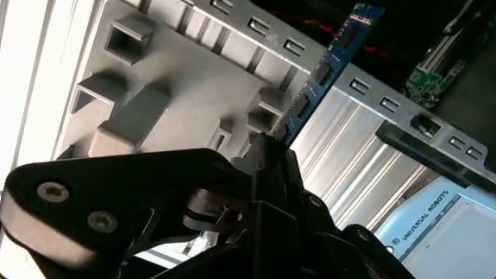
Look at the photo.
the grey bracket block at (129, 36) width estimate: 1.5 in
